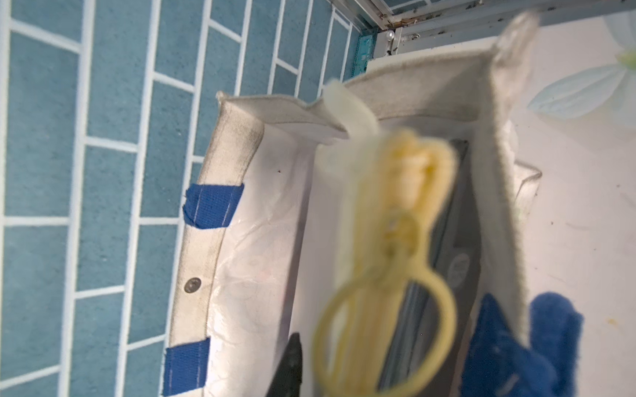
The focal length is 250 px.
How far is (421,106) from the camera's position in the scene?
0.311 feet

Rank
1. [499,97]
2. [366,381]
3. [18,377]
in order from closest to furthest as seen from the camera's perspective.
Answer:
[499,97], [366,381], [18,377]

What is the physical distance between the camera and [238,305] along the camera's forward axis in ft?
0.778

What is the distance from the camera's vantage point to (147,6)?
0.201 m

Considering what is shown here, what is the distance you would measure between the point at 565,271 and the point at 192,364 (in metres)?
0.332

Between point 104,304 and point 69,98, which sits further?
point 104,304

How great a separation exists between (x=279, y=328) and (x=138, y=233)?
16.6 centimetres

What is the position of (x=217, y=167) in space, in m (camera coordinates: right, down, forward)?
(-0.069, -0.019, 0.166)

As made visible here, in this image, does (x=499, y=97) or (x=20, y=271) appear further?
(x=20, y=271)

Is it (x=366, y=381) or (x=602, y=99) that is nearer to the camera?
(x=366, y=381)

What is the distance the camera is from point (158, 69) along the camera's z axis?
21.5 centimetres

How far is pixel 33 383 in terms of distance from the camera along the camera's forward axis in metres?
0.196

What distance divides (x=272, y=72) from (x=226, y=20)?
0.067 m

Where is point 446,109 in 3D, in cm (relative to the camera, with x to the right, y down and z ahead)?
(4.6, -3.0, 9.0)

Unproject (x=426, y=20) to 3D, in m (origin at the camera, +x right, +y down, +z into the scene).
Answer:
(0.145, -0.224, 0.339)

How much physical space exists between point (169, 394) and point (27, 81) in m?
0.245

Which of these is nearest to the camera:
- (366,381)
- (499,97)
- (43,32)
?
(499,97)

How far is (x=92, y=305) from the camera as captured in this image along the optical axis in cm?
21.4

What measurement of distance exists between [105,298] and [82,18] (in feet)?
0.707

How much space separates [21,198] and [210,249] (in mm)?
135

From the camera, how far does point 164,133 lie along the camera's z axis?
0.228 metres

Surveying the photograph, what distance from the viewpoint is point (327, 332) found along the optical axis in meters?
0.115

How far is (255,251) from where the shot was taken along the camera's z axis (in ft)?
0.756
